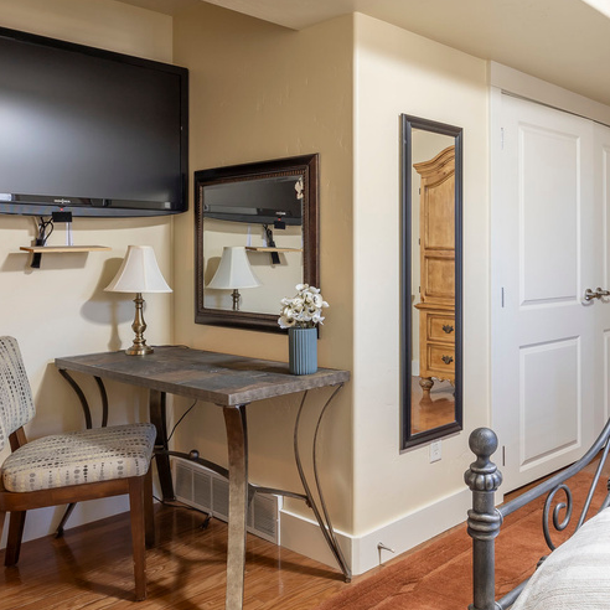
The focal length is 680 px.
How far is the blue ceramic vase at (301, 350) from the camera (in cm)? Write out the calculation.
Edge pixels: (302, 326), (303, 375)
Actual span ≈ 17.8 cm
Apparent span = √((303 − 302)² + (375 − 326)²) = 49 px
Depth = focal length × actual span / apparent span = 680 × 17.8 / 49 = 247.0 cm
